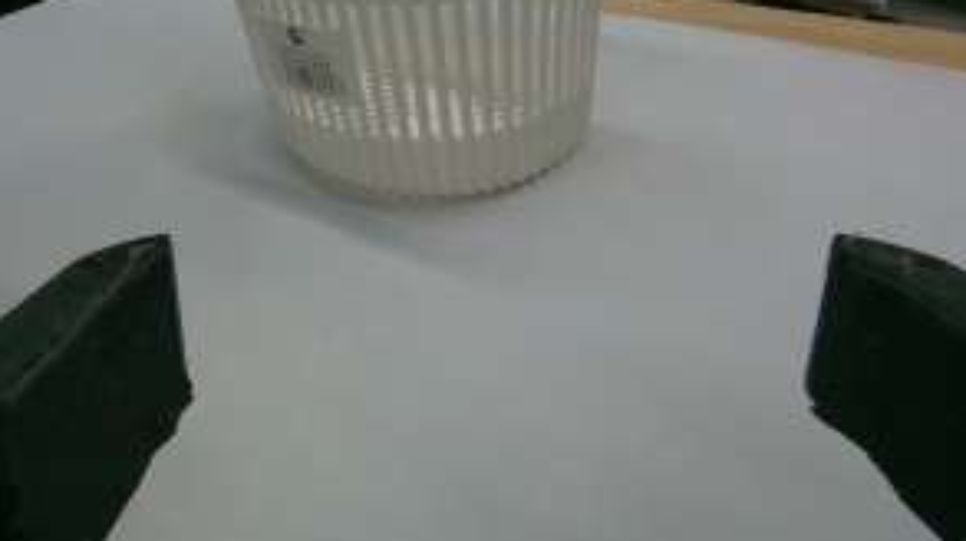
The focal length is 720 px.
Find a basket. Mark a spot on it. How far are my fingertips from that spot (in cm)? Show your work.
Where the fingertips would meet: pixel (487, 262), depth ≈ 11.2 cm
Basket: pixel (426, 31), depth ≈ 24.6 cm
Ahead = object depth - fingertip depth = 24.6 - 11.2 = 13.4 cm
Right of the fingertips ≈ -1.0 cm
Down from the fingertips ≈ -7.1 cm
Total distance = sqrt(ahead^2 + right^2 + down^2) = sqrt(13.4^2 + (-1.0)^2 + (-7.1)^2) = 15.2 cm
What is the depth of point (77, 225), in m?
0.299
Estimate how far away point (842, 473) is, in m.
0.177
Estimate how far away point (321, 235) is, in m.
0.277
